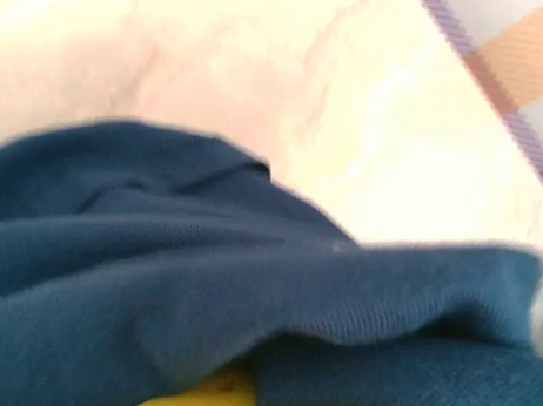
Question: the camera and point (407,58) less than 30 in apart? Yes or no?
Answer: Yes.

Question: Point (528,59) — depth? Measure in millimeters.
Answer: 522 mm.

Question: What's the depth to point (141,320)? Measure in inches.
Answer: 3.1 in.

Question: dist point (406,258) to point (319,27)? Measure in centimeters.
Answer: 33.8 cm.

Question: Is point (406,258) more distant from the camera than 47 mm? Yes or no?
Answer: Yes.

